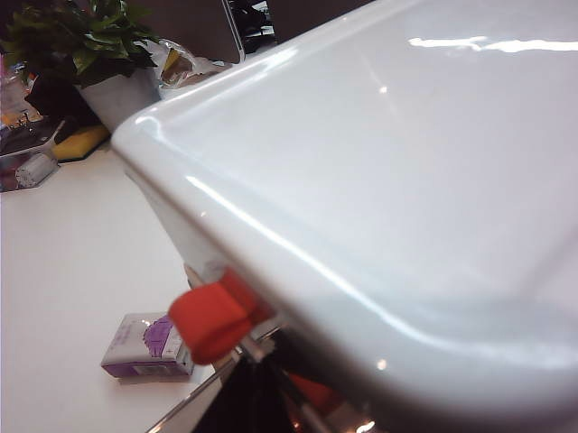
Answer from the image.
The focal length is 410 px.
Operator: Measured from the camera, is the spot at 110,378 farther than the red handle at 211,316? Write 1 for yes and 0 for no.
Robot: 1
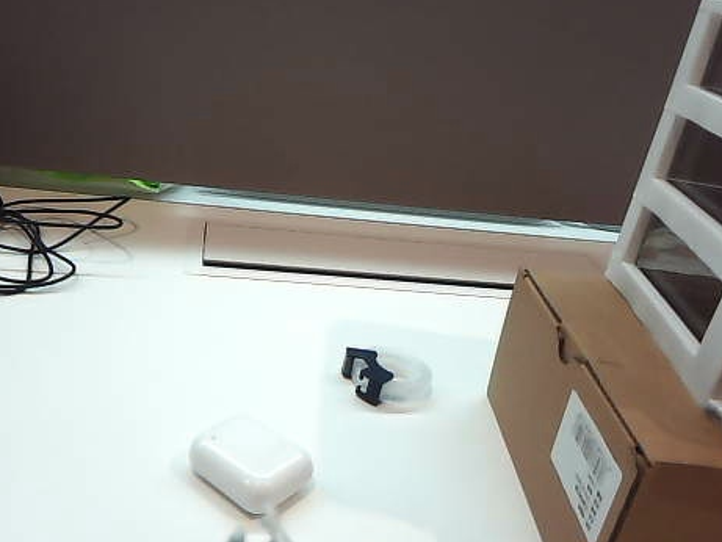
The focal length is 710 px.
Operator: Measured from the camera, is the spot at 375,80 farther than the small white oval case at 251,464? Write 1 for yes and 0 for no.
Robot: 1
